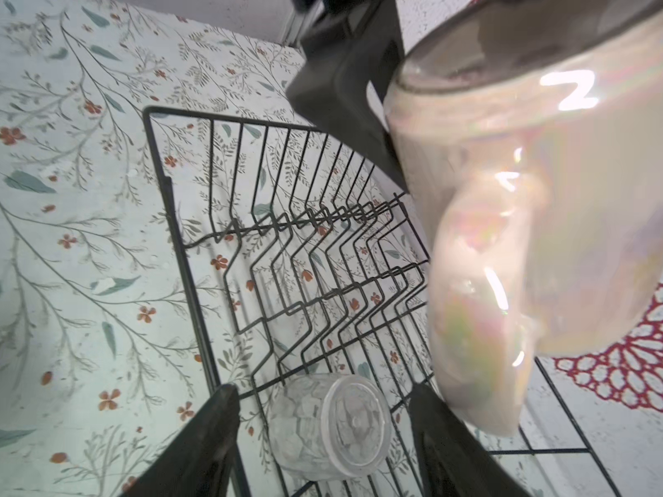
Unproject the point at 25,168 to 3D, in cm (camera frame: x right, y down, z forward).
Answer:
(-27.0, -6.6, 23.7)

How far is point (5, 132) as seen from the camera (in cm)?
24.0

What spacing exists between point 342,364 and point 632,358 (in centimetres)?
37.0

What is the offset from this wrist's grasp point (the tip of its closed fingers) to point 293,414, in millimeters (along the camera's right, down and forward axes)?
(-26, 68, 116)

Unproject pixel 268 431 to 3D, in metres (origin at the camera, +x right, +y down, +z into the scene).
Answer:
(-0.057, 0.154, 0.253)

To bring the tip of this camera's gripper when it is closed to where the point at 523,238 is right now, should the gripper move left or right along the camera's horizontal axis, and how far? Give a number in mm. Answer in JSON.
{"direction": "right", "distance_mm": 45}

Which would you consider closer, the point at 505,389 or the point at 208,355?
the point at 505,389

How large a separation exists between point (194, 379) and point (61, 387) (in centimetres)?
8.7

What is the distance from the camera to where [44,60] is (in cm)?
28.6

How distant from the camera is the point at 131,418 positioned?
20.8 centimetres

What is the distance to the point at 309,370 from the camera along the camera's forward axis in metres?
0.30

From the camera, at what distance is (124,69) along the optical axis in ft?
1.10

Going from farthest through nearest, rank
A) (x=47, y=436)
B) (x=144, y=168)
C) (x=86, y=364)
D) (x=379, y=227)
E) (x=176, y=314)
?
(x=379, y=227), (x=144, y=168), (x=176, y=314), (x=86, y=364), (x=47, y=436)

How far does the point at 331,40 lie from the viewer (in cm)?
8.8

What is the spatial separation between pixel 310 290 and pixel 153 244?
0.17m

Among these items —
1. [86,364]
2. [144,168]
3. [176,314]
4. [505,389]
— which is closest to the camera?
[505,389]

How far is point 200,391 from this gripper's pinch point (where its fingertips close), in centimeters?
19.3

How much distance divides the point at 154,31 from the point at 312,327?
45.1cm

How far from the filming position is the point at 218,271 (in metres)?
0.29

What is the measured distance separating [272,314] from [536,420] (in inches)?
18.22

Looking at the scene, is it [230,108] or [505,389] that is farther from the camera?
[230,108]

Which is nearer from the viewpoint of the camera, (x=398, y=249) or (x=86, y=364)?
(x=86, y=364)

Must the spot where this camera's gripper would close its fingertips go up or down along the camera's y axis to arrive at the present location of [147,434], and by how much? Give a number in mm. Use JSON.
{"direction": "down", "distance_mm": 83}

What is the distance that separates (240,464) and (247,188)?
286 millimetres

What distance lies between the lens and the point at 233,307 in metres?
0.28

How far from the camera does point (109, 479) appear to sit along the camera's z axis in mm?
190

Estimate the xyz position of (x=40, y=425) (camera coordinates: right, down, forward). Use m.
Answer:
(-0.193, 0.110, 0.183)
